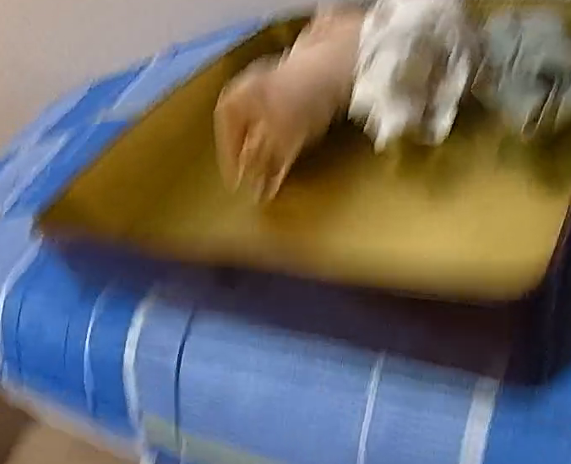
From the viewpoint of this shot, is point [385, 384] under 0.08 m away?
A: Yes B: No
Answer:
B
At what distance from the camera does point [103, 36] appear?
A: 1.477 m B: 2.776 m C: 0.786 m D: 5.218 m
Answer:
C
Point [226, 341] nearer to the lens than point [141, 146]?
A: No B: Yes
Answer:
B
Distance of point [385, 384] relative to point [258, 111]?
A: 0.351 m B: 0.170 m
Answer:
B
